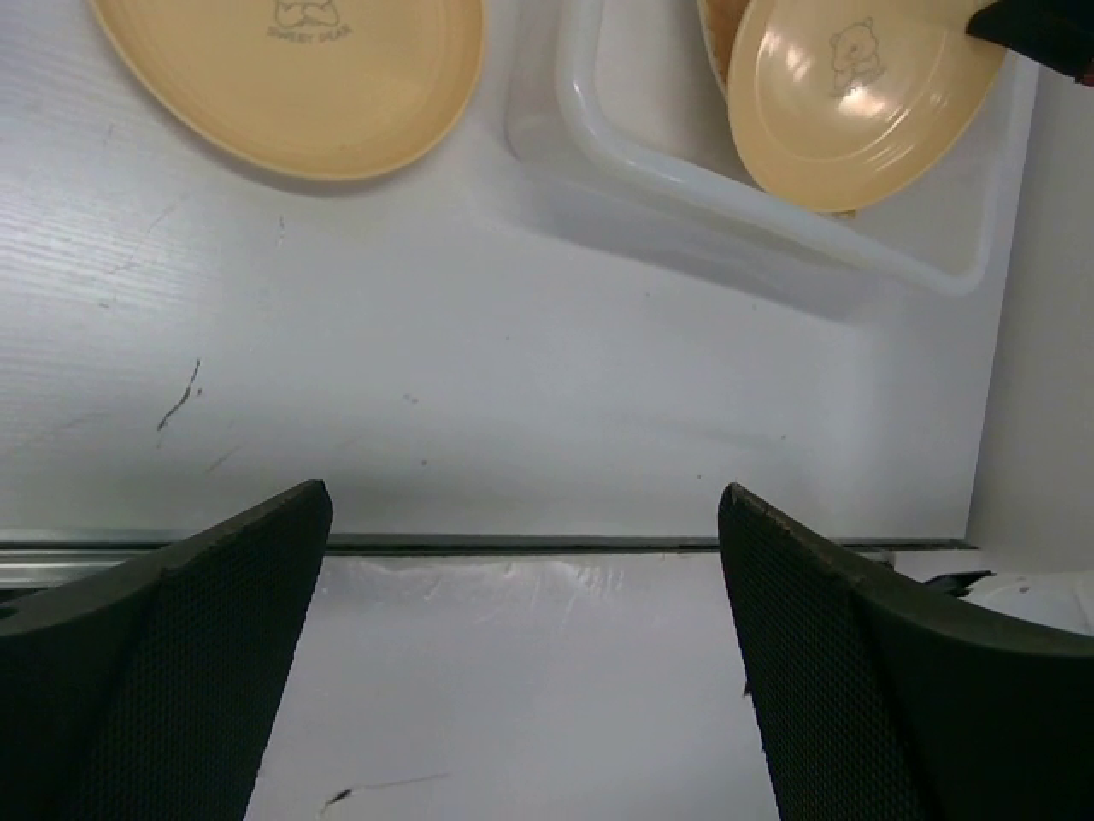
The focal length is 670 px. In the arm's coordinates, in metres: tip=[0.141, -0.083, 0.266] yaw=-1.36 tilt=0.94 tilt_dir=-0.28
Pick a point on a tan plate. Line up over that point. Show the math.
Tan plate: pixel (317, 89)
Spot straight below the gripper: (279, 408)
Offset right in the image ~ 0.022 m
Offset up in the image ~ 0.171 m
Image right, in the arm's axes = (cos(yaw), sin(yaw)) = (cos(-1.36), sin(-1.36)) = (0.209, -0.978)
Image up, in the arm's axes = (-sin(yaw), cos(yaw)) = (0.978, 0.209)
Move = offset right * image right + offset up * image up = 0.022 * (0.209, -0.978) + 0.171 * (0.978, 0.209) = (0.172, 0.014) m
Goal = tip + move = (0.141, -0.083) + (0.172, 0.014) = (0.313, -0.069) m
Distance to move = sqrt(0.172**2 + 0.014**2) = 0.173 m
Already lined up (within 0.02 m)? 0.173 >= 0.02, so no
